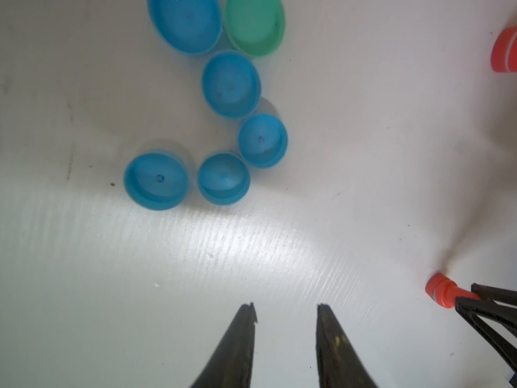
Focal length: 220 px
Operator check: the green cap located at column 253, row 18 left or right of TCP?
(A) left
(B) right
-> A
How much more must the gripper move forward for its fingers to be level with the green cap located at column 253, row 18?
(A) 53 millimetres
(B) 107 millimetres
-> A
